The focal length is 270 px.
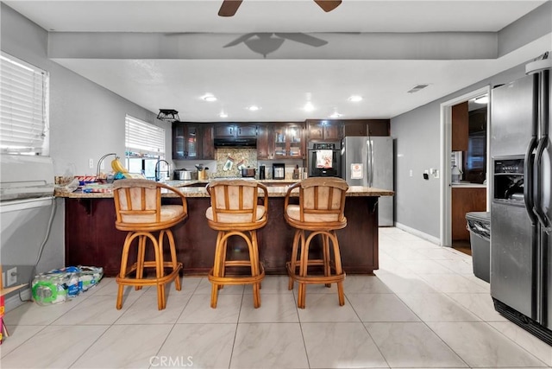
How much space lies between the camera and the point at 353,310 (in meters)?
1.99

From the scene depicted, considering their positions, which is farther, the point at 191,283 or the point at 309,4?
the point at 191,283

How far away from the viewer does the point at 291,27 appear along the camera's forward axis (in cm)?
241

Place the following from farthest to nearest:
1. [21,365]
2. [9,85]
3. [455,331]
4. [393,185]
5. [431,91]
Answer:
1. [393,185]
2. [431,91]
3. [9,85]
4. [455,331]
5. [21,365]

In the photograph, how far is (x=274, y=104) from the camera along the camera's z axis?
4262 millimetres

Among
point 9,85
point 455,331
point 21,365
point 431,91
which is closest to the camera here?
point 21,365

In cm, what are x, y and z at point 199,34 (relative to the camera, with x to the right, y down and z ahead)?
(-72, -141, 251)

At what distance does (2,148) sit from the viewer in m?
2.05

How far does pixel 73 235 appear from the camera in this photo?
257cm

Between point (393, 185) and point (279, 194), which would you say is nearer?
point (279, 194)

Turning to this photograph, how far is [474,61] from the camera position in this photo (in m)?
2.60

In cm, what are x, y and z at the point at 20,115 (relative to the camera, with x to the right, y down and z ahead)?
(-210, -57, 218)

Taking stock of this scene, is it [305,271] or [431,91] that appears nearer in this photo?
[305,271]

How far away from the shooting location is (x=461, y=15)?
2.25 metres

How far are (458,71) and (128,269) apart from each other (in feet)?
12.7

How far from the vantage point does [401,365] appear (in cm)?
143

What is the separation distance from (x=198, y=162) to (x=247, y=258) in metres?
3.86

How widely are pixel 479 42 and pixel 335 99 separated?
178 cm

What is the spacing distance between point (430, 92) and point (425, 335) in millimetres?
3118

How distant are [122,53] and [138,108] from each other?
1.87 meters

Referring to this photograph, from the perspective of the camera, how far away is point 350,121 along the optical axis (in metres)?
5.39

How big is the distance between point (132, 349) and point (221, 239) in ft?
2.74

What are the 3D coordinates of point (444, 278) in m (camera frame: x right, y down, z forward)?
(1.67, 0.93, 2.64)
